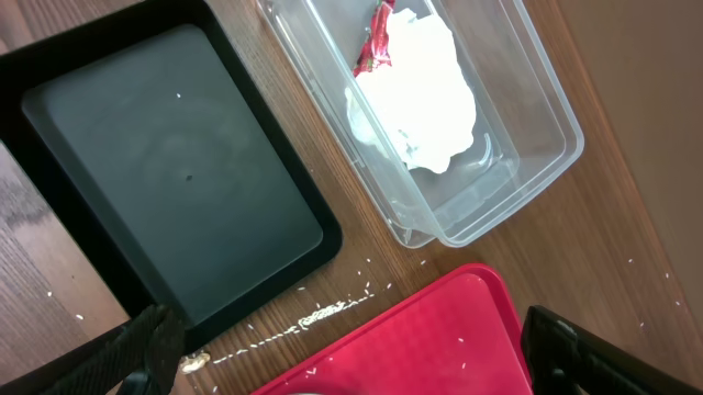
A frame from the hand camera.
Which is farther from the fingertips of the gripper in this image, the red tray at (437, 347) or the black tray at (147, 143)?
The red tray.

Is it at most 20 cm in a straight line from the gripper's fingertips to the red wrapper at (375, 56)? (Y/N)
N.

